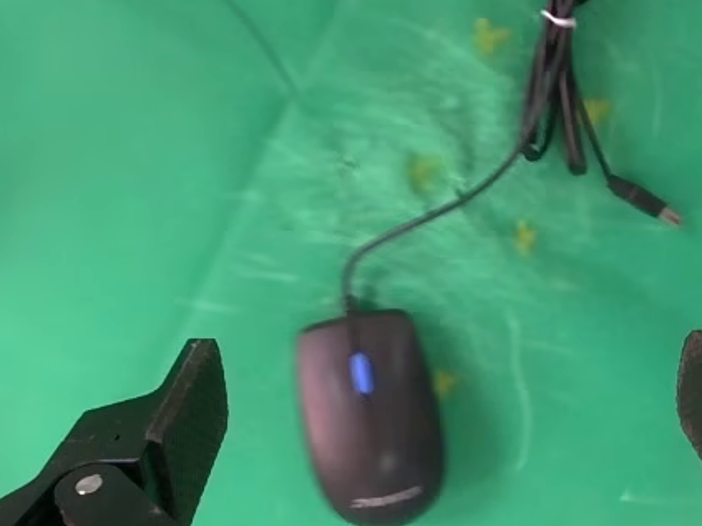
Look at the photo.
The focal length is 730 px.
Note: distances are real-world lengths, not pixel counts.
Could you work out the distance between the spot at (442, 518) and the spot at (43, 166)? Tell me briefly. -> 23.6 centimeters or so.
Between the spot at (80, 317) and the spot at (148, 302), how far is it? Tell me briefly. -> The distance is about 2.8 centimeters.
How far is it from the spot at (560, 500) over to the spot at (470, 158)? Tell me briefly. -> It's about 18.0 centimeters.
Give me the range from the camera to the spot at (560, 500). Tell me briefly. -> 35.0 centimeters.
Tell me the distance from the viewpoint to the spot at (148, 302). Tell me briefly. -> 30.3 centimeters.
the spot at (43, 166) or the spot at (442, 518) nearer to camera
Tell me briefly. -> The spot at (43, 166), I think.
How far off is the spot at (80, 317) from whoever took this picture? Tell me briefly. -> Somewhere near 30.3 centimeters.
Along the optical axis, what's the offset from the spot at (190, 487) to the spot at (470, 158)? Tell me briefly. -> Roughly 17.4 centimeters farther from the camera.
